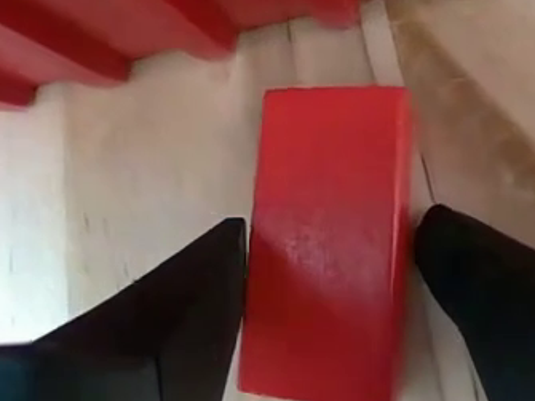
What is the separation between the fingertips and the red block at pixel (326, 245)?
1.1 cm
